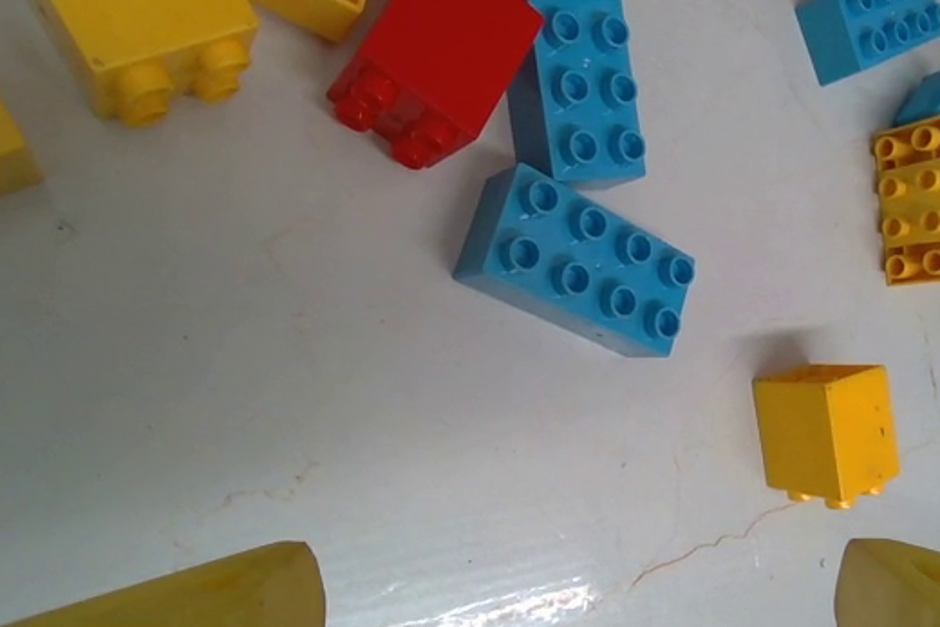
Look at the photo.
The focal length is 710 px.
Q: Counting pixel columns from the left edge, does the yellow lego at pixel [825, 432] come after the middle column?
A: yes
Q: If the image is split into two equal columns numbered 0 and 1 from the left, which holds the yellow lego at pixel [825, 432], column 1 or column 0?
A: column 1
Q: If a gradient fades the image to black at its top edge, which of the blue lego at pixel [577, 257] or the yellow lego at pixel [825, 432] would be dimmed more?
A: the blue lego
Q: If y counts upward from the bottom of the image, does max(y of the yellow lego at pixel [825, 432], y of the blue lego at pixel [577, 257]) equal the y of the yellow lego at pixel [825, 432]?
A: no
